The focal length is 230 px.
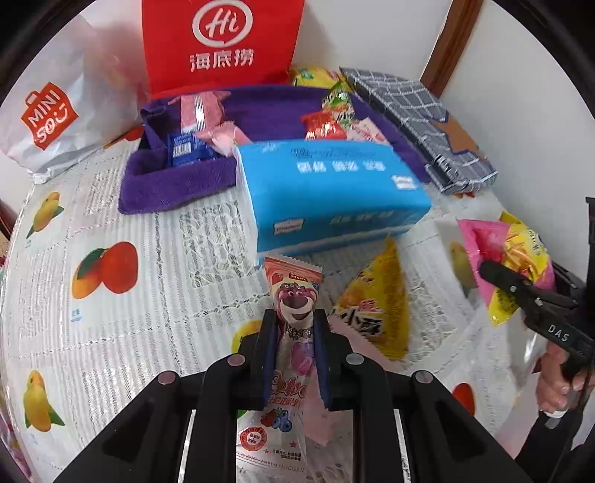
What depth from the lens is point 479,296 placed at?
195 millimetres

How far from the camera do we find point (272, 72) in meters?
0.272

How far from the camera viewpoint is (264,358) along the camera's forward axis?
0.075 metres

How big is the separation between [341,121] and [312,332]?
287mm

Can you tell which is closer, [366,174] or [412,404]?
[412,404]

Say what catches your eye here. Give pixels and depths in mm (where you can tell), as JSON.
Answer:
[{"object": "blue tissue pack", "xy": [334, 185], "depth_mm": 152}, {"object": "pink bear-print snack packet", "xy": [295, 293], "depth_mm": 116}, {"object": "red paper bag", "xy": [222, 41]}, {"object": "white shopping bag", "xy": [48, 115]}, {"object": "purple towel tray", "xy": [179, 178], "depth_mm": 171}, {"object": "yellow triangular packet", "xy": [375, 304], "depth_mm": 137}]

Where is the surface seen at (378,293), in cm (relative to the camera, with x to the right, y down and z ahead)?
(5.4, 2.2, 13.7)

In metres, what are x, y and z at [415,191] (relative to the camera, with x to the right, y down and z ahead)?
(0.104, -0.057, 0.171)

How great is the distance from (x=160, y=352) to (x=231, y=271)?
0.084m

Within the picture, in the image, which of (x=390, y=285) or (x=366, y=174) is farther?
(x=366, y=174)

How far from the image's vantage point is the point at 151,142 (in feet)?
0.664

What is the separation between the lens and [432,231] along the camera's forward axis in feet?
0.763

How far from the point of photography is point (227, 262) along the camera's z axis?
0.177 metres

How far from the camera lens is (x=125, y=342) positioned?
130mm

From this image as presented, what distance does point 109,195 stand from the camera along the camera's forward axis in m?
0.190

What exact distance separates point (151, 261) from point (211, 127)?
146 mm

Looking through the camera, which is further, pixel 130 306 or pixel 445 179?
pixel 445 179

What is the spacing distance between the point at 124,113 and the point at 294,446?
0.421 metres
